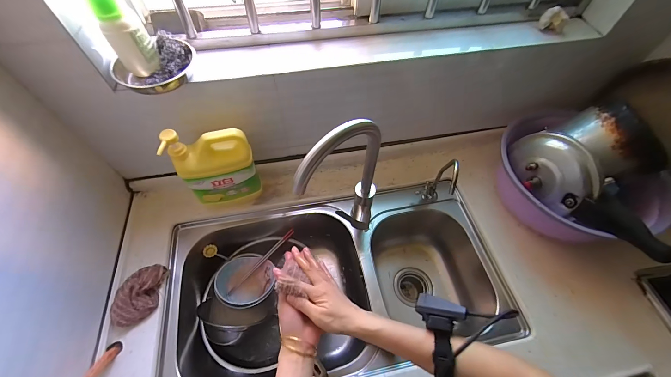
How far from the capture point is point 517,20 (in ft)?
2.048

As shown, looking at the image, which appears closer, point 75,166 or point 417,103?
point 75,166

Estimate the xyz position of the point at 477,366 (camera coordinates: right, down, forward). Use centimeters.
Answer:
(18.3, 22.9, 36.5)

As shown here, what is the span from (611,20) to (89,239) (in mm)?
1141

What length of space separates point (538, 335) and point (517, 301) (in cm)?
6.6

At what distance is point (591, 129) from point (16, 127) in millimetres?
1022

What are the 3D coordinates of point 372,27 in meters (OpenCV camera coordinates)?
(0.076, -0.333, 0.587)

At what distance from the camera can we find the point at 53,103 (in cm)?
49.5

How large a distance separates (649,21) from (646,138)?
1.464 ft

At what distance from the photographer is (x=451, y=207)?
2.443 feet

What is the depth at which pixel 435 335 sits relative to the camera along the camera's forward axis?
15.33 inches

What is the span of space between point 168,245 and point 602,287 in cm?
95.7

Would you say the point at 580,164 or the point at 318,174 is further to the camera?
the point at 318,174

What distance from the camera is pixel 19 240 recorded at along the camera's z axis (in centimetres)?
41.9

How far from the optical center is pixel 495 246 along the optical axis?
67.0 centimetres

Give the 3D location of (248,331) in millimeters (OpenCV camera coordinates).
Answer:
(-201, 331, 655)

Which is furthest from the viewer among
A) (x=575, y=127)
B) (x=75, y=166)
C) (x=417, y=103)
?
(x=417, y=103)

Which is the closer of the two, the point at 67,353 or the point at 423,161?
the point at 67,353

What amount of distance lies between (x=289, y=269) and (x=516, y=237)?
0.540 m

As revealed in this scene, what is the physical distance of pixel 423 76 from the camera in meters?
0.833

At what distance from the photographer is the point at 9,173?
41.4 centimetres

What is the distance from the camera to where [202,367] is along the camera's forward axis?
0.633 metres

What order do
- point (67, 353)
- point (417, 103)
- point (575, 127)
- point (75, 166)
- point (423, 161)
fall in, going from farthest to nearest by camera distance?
point (417, 103)
point (423, 161)
point (575, 127)
point (75, 166)
point (67, 353)
